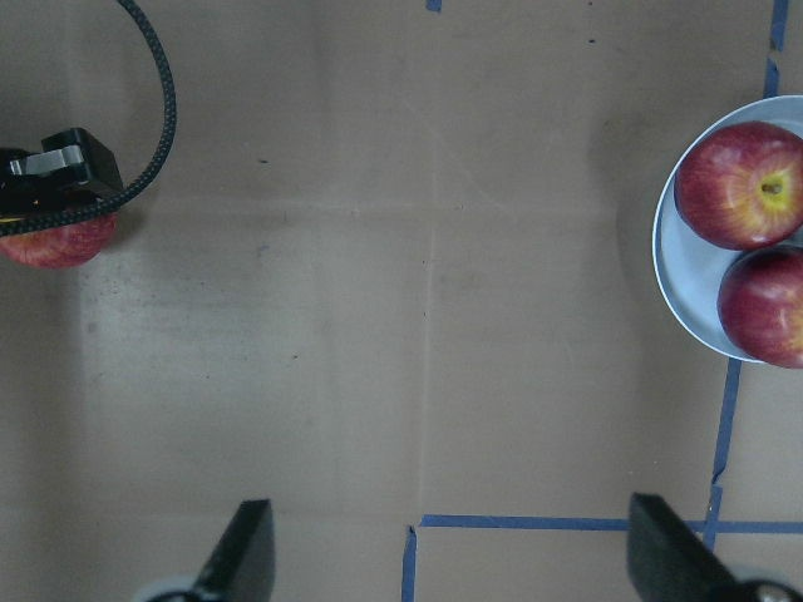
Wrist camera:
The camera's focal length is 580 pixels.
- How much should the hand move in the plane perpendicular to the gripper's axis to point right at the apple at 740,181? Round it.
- Lining the jaws up with the apple at 740,181 requires a translation of 19 cm right and 11 cm up.
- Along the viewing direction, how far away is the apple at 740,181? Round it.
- In camera coordinates, the apple at 740,181 has a depth of 34 cm.
